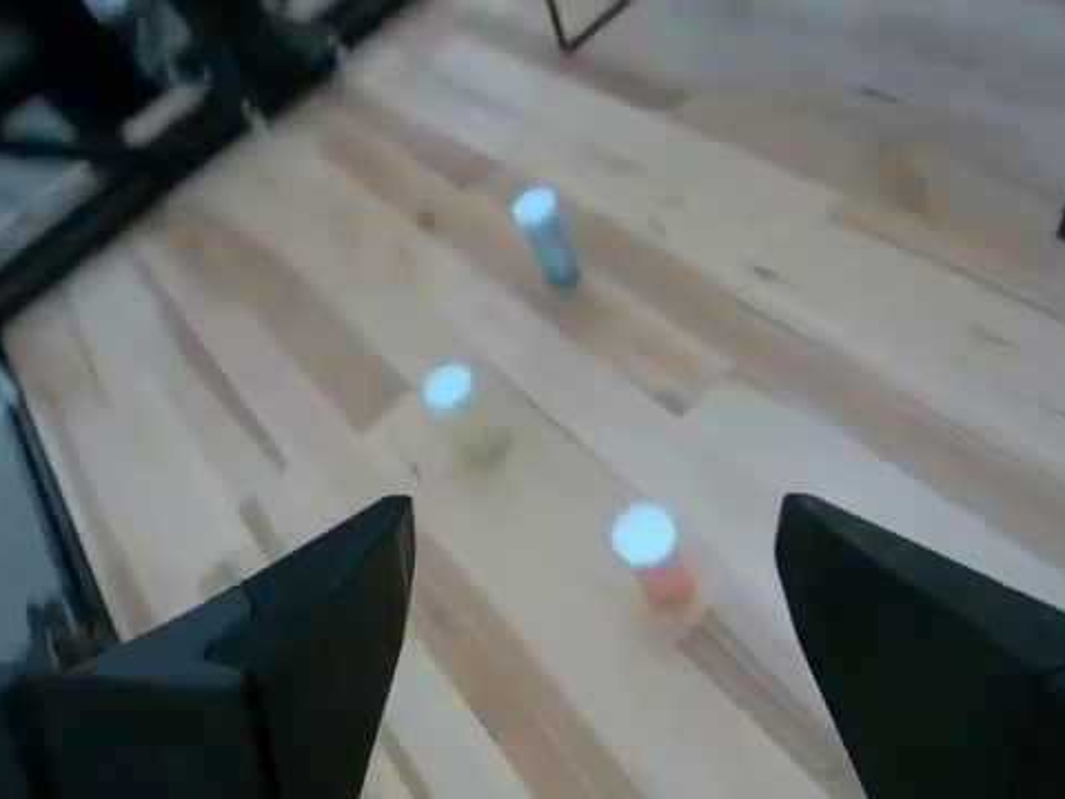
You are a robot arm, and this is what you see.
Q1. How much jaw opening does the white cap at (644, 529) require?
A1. 2.7cm

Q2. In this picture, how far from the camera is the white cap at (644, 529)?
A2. 30.6cm

